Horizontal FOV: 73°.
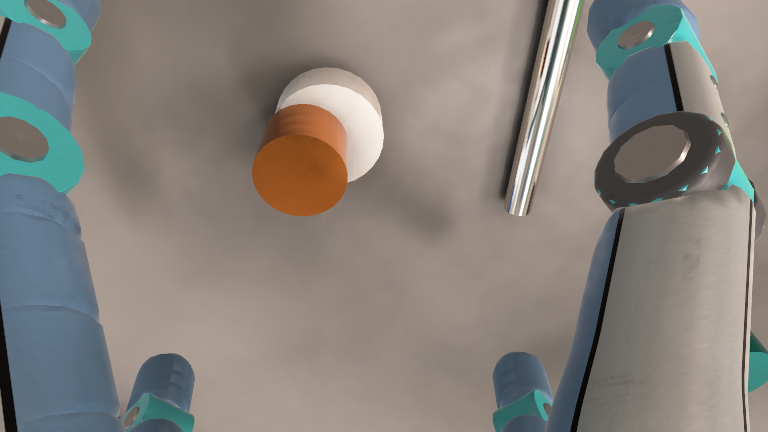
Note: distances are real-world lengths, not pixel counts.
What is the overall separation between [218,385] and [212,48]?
0.523 feet

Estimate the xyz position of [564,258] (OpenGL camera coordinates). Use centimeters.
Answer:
(7.3, -1.7, -21.0)

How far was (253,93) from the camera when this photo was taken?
0.164 metres

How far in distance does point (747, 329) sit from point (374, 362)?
0.661 feet

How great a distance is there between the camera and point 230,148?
175mm

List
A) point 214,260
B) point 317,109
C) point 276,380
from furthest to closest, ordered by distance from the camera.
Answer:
point 276,380, point 214,260, point 317,109

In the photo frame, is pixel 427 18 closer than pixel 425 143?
Yes

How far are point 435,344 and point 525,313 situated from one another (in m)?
0.042

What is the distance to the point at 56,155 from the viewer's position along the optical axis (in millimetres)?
61

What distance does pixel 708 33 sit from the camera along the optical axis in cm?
16.0

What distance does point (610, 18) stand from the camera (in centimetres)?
8.8

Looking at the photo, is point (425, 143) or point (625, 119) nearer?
point (625, 119)

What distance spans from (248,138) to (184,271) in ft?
0.216

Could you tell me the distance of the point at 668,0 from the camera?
0.275 feet

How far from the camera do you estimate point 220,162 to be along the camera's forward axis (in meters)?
0.178

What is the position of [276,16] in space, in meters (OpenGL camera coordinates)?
(-0.031, 0.058, -0.151)

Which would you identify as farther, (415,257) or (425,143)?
(415,257)

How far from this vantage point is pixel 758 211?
0.205 ft

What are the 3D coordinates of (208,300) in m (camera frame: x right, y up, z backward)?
(-0.072, -0.035, -0.214)

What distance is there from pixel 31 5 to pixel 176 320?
168 mm

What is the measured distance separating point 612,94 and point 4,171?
79mm

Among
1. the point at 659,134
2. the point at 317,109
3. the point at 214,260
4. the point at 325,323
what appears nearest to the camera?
the point at 659,134

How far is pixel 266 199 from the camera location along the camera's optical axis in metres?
0.147
